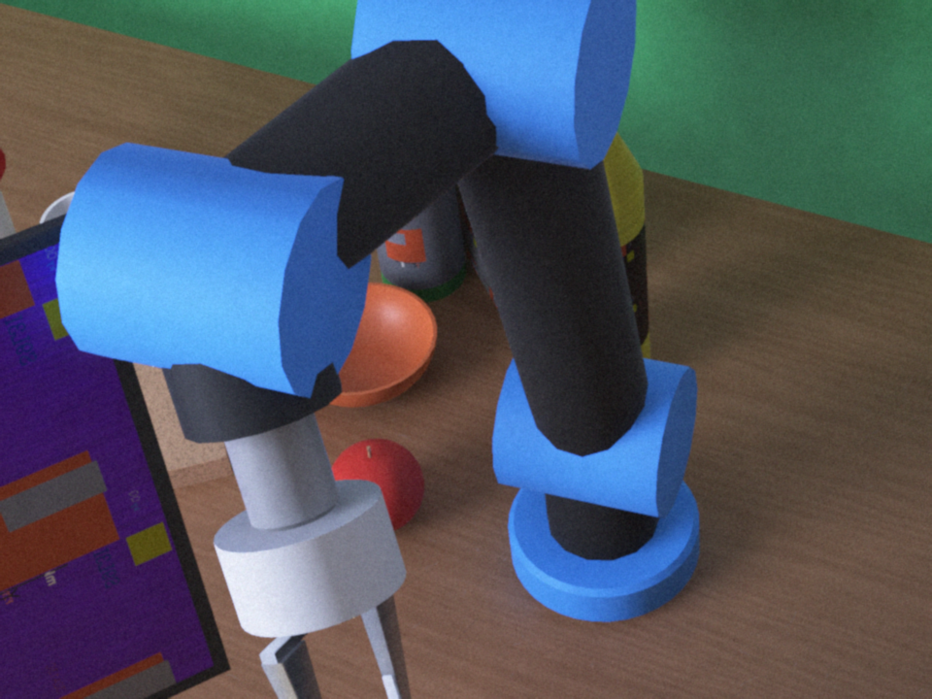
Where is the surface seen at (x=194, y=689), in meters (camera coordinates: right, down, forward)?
(-0.183, 0.230, 1.262)

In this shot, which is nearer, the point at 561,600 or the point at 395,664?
the point at 395,664

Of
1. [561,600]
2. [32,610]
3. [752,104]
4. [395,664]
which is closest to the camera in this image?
[395,664]

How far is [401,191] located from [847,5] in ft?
2.798

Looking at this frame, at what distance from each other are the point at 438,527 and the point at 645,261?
24.2cm

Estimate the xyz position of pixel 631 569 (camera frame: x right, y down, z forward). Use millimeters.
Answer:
(111, 147, 1254)

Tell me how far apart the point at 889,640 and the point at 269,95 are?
0.795 metres

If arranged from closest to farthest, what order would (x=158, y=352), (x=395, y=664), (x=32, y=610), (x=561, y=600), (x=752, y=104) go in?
(x=158, y=352) < (x=395, y=664) < (x=32, y=610) < (x=561, y=600) < (x=752, y=104)

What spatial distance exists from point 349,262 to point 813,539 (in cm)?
56.2

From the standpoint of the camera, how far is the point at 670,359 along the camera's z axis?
143.6 cm

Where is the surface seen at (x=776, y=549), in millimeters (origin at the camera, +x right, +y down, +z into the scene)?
(215, 138, 1298)

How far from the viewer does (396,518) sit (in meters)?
1.311

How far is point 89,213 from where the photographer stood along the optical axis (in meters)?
0.823

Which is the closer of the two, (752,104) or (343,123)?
(343,123)

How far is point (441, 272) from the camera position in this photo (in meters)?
1.490

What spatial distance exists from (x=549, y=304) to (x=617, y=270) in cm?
4.7

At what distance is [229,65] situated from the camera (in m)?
1.763

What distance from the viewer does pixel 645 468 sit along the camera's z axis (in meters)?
1.164

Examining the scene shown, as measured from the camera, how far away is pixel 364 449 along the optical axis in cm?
131.6

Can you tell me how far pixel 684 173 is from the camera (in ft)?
5.961

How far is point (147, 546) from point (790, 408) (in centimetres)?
56.1

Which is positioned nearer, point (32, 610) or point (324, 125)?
point (324, 125)

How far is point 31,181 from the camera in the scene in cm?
166.9
